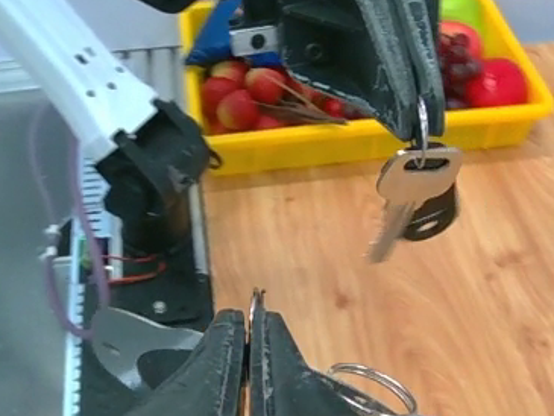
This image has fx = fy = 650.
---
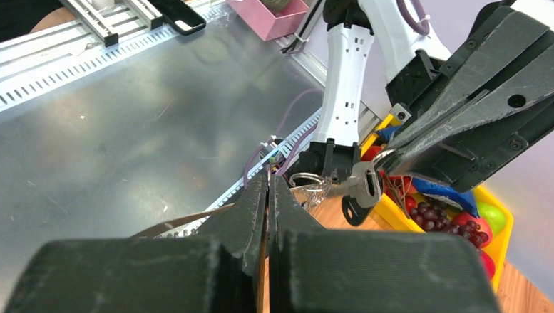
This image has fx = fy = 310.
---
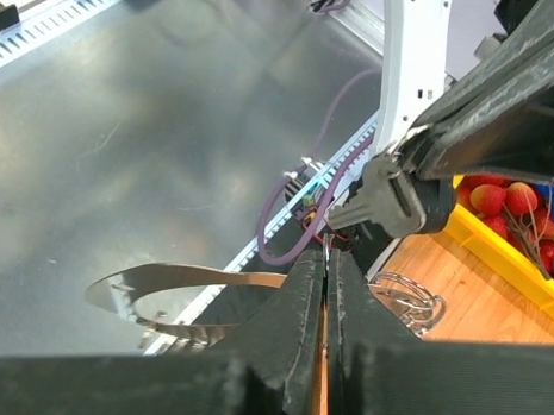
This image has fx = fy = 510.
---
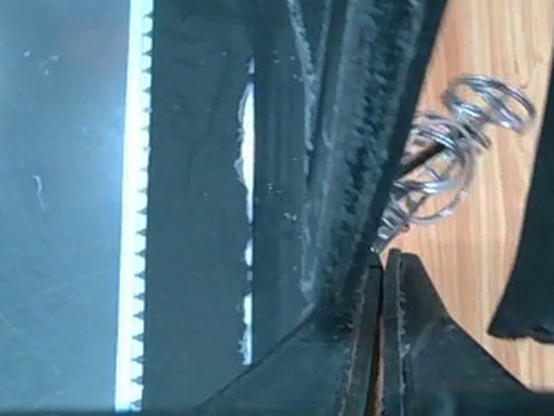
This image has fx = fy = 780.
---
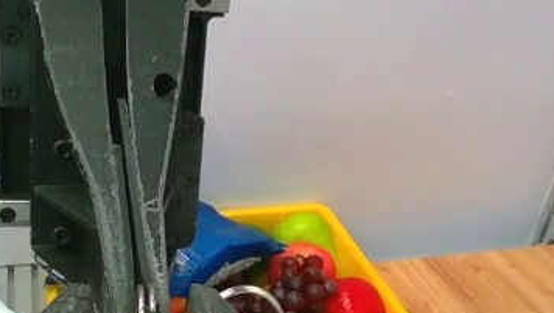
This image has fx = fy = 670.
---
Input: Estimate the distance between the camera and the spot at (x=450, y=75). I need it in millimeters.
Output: Somewhere near 888 mm.
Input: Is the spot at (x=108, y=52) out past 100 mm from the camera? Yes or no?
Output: Yes
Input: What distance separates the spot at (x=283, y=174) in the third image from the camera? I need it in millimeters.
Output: Its depth is about 608 mm.
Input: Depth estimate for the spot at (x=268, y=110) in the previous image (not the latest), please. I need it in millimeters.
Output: I'd estimate 417 mm.
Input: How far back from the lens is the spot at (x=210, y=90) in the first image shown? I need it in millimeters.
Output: Around 688 mm.
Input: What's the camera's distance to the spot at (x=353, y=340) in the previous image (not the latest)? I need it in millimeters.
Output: I'd estimate 96 mm.
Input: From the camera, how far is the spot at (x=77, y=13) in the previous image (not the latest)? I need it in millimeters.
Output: Roughly 442 mm.
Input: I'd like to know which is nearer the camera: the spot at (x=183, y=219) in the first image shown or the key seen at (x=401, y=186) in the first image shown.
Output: Should be the key seen at (x=401, y=186) in the first image shown.
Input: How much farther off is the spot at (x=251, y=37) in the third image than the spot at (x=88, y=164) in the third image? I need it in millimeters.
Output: Around 133 mm, I think.
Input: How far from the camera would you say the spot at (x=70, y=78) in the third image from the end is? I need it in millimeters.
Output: It's about 604 mm away.
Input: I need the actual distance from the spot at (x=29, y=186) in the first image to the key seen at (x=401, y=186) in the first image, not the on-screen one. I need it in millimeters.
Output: Just about 573 mm.
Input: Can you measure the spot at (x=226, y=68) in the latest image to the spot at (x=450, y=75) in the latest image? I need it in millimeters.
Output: Close to 286 mm.
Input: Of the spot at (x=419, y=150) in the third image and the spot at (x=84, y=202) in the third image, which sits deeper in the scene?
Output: The spot at (x=84, y=202) in the third image is the more distant one.
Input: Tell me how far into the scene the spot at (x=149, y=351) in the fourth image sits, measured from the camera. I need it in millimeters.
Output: I'd say 408 mm.
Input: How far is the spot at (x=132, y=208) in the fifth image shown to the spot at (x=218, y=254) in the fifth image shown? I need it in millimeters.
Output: Straight line: 548 mm.
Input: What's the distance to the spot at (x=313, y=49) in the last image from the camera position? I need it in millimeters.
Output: Around 812 mm.
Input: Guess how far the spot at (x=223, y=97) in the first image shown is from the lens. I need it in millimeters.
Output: The spot at (x=223, y=97) in the first image shown sits about 673 mm away.
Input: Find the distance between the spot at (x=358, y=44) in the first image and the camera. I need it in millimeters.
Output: The spot at (x=358, y=44) in the first image sits about 214 mm away.
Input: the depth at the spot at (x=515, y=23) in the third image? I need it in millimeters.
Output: Roughly 279 mm from the viewpoint.
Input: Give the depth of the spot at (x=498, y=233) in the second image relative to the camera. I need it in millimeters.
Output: Roughly 693 mm.
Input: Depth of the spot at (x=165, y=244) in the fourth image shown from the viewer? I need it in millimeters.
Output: 415 mm from the camera.
